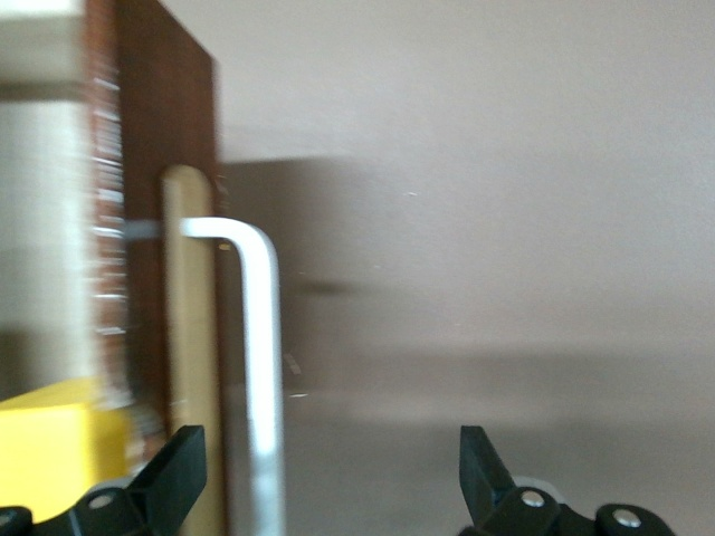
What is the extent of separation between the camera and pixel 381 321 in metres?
0.309

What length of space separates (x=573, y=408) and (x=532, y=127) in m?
0.192

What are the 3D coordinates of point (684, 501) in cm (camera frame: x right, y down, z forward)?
(21.4, 15.2, 28.5)

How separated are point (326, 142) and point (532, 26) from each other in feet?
0.516

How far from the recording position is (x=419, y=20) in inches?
11.64

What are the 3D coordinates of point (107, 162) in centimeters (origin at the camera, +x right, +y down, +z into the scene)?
(-7.9, -3.5, 13.5)

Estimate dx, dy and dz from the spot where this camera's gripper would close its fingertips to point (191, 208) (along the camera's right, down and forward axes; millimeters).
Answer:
(-56, -88, 5)

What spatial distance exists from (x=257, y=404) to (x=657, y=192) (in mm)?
278

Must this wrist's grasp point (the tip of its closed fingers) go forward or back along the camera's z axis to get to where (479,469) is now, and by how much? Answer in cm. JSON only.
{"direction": "back", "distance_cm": 4.3}

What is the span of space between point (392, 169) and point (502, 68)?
0.099m

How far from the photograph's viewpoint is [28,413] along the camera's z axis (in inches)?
6.10

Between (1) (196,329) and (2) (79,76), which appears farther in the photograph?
(2) (79,76)

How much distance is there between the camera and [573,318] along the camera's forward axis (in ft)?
0.951

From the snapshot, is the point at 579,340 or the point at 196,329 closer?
the point at 196,329

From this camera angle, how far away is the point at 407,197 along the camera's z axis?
11.91 inches

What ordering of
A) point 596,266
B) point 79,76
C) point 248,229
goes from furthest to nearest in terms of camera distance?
point 596,266
point 79,76
point 248,229

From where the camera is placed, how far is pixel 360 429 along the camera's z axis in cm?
31.4

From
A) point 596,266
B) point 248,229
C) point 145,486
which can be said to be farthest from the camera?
point 596,266

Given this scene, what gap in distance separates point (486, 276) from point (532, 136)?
0.322 feet

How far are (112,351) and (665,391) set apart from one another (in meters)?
0.321

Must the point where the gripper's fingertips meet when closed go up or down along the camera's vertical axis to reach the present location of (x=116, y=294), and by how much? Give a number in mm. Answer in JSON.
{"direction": "up", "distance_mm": 55}

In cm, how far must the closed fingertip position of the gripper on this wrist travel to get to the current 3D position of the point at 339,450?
16.8

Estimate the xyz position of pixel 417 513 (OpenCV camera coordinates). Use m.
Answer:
(0.041, 0.174, 0.311)

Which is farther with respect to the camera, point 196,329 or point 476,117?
point 476,117

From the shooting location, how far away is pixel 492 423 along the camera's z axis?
30.1cm

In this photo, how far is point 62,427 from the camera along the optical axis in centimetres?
15.3

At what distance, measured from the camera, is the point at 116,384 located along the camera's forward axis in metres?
0.136
